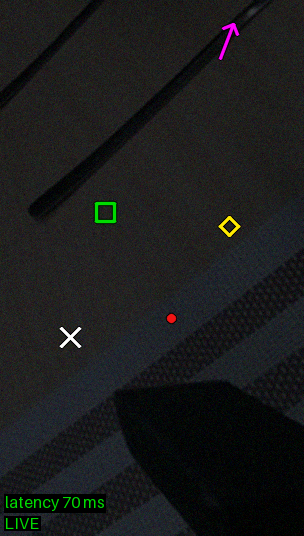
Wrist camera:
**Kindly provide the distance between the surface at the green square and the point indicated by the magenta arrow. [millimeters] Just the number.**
88

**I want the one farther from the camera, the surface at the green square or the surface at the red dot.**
surface at the green square

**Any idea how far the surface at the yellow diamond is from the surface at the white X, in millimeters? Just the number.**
73

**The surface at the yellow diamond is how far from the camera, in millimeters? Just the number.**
169

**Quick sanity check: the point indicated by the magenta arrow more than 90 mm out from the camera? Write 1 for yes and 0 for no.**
1

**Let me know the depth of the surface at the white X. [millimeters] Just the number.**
192

